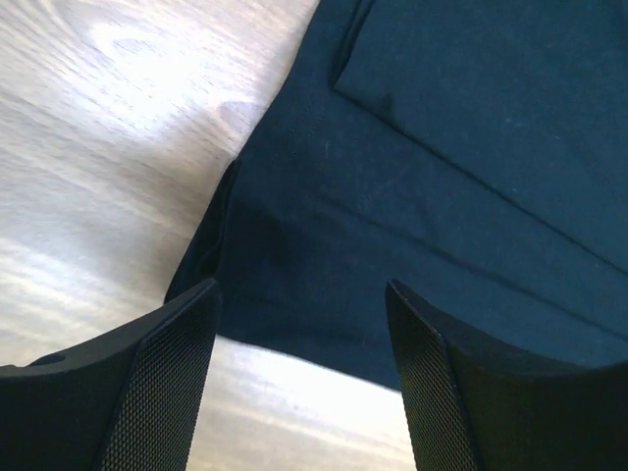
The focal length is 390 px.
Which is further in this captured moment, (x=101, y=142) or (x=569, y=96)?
(x=569, y=96)

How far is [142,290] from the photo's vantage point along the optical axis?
170 mm

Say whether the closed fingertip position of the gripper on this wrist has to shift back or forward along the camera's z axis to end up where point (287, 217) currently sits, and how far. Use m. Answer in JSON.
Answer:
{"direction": "forward", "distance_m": 0.032}

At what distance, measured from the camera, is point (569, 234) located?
241mm

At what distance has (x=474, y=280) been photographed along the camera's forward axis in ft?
0.743

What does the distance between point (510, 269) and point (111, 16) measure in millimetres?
238

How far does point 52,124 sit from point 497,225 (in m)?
0.222

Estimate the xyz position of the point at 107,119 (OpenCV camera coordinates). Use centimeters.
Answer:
(-8.3, -4.8, 15.1)

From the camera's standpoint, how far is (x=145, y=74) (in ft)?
0.497

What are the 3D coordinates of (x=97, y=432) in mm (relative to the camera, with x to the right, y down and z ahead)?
(-39, 34, 67)

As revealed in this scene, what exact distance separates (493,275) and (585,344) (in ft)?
0.361

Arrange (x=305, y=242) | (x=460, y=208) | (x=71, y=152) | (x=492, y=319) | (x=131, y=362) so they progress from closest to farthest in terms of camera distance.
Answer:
1. (x=131, y=362)
2. (x=71, y=152)
3. (x=305, y=242)
4. (x=460, y=208)
5. (x=492, y=319)

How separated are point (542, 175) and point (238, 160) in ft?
0.573

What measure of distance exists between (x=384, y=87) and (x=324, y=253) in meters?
0.084

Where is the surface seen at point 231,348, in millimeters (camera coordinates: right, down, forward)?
(-43, 54, 191)

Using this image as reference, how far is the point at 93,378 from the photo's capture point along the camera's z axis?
66mm

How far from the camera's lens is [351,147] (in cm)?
18.3

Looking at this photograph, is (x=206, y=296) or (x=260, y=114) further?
(x=260, y=114)

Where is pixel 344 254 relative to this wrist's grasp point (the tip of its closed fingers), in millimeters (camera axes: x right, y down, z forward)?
(20, -9, 47)

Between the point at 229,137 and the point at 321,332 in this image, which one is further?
the point at 321,332

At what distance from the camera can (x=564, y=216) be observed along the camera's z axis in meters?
0.236

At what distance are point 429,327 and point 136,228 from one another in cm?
12.8

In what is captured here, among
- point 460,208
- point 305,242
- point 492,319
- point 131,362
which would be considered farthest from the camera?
point 492,319

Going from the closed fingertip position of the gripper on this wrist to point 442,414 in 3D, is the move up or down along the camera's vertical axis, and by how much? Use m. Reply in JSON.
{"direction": "down", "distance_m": 0.022}

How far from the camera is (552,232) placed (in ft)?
0.778

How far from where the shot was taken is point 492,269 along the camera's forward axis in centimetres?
22.8

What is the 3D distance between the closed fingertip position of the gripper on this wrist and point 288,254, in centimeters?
3.9
